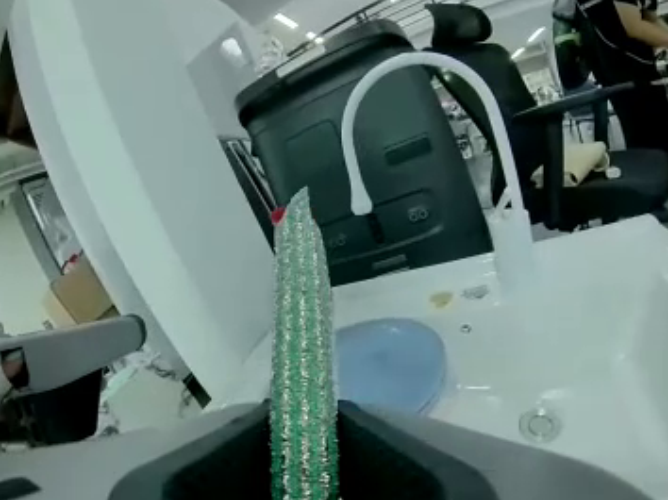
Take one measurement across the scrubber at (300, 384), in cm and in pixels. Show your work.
Actual size ~ 2.2 cm
Endpoints: (270, 385), (334, 384)
Size in pixels = sqrt((334 - 270)**2 + (385 - 384)**2) = 64 px
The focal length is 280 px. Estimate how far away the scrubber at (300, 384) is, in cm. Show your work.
Depth = focal length * actual size / size in pixels = 280 * 2.2 / 64 = 9.6 cm
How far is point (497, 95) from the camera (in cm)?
79.4
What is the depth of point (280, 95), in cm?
68.4
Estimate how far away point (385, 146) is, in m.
0.667
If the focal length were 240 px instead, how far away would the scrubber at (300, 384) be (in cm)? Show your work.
Depth = focal length * actual size / size in pixels = 240 * 2.2 / 64 = 8.2 cm
